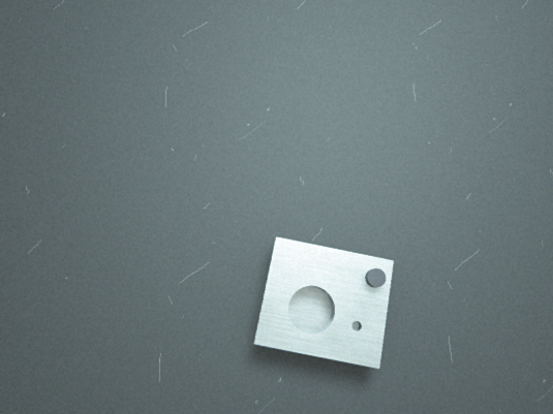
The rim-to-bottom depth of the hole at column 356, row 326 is 10 mm.
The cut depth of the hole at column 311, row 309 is 20 mm.
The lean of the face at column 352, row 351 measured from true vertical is 90°.
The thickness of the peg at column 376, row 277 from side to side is 18 mm.
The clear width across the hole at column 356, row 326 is 10 mm.
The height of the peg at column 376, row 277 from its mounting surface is 9 mm.
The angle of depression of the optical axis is 76°.
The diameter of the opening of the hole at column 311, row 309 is 45 mm.
